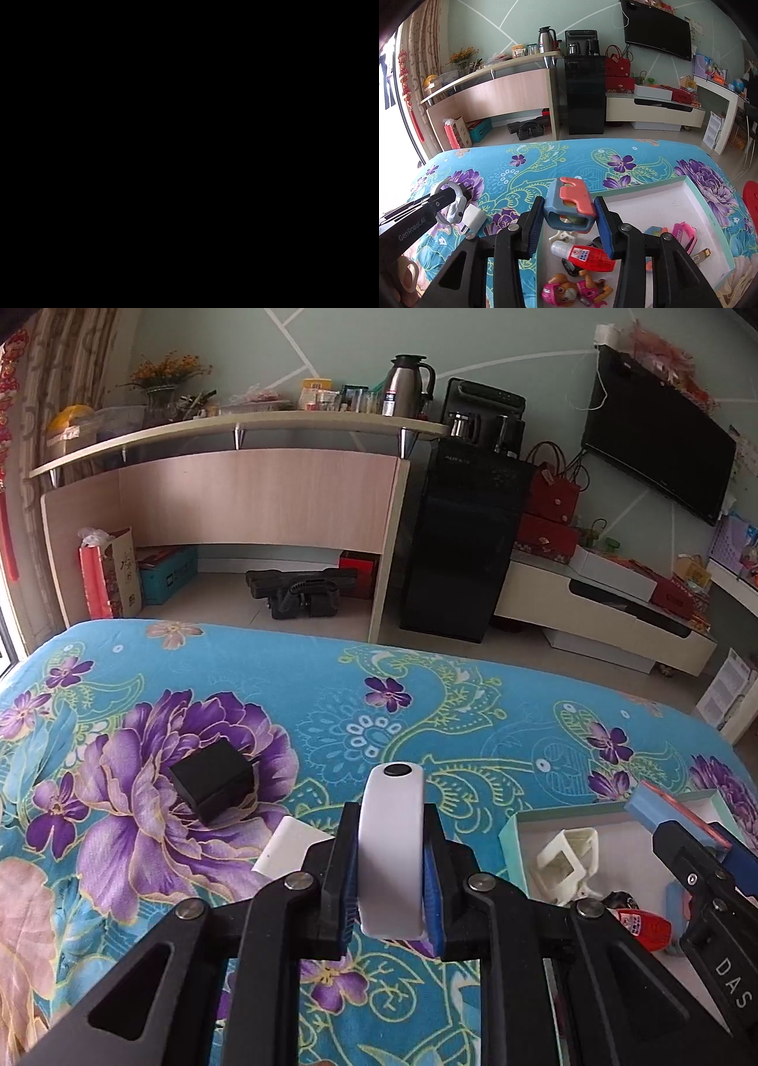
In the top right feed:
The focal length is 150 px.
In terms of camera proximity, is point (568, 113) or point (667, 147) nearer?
point (667, 147)

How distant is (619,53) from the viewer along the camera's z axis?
1067mm

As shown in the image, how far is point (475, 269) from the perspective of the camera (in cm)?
4.4

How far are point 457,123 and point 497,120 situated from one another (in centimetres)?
56.2

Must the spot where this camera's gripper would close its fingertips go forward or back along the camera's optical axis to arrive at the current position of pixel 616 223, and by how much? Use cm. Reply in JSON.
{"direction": "back", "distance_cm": 4.7}

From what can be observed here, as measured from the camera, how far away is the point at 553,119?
93.8cm

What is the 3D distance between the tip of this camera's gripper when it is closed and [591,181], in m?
0.157

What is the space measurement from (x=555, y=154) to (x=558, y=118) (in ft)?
3.002

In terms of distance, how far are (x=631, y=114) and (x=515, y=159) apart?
1.173 meters

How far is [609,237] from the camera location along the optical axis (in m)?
0.071

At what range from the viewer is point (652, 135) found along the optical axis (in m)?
1.258

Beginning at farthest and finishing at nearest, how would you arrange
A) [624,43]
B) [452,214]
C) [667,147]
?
[624,43] → [667,147] → [452,214]

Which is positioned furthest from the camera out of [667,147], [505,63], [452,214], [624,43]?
[624,43]

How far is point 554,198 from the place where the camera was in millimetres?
112

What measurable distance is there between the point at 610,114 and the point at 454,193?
4.165 feet

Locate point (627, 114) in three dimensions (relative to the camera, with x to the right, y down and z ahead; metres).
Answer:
(0.541, -0.436, 1.185)

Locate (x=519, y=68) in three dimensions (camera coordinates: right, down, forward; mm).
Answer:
(-509, -993, 1228)

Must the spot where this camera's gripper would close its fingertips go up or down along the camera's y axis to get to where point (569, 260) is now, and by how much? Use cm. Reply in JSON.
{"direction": "down", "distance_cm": 7.2}

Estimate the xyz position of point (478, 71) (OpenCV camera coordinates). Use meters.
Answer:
(-0.596, -0.611, 0.686)

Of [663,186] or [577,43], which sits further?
[577,43]

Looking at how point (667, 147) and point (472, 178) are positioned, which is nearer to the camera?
point (472, 178)

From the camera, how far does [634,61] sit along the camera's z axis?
44.53 inches

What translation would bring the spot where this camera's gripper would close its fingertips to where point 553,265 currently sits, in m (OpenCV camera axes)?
(-0.020, 0.102, 0.031)

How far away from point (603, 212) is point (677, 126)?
5.664ft

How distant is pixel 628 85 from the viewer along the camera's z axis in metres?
1.162

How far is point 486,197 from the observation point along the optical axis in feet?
0.863

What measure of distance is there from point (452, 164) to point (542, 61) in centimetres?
134.7
